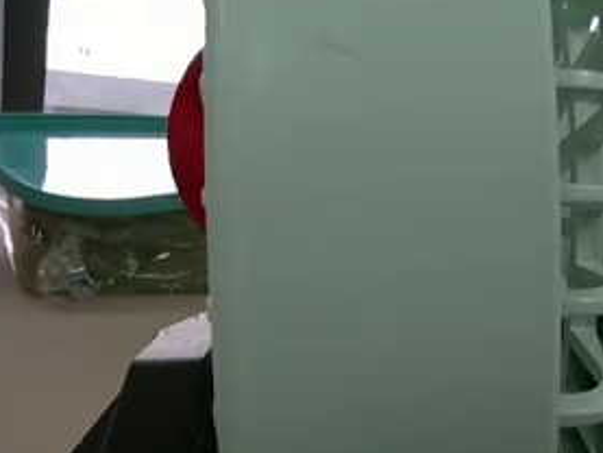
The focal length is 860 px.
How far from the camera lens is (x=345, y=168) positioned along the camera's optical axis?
2.23 inches

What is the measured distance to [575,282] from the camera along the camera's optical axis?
0.245ft

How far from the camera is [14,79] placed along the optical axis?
0.71 m

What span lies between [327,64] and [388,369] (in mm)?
21

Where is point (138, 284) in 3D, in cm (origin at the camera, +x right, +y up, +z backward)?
(-9.2, -3.3, -49.6)

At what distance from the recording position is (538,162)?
57mm

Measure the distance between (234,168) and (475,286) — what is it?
0.059 feet

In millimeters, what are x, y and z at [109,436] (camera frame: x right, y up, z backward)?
(-15, -17, -68)

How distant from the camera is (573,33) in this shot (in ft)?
0.25

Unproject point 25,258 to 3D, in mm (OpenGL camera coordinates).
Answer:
(-152, -18, -484)

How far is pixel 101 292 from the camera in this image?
1.595ft

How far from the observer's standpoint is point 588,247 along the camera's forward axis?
2.95 inches

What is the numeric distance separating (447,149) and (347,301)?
0.01 metres

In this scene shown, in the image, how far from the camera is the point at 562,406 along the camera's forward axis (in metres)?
0.07

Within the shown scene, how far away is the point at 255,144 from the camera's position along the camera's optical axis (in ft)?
0.19
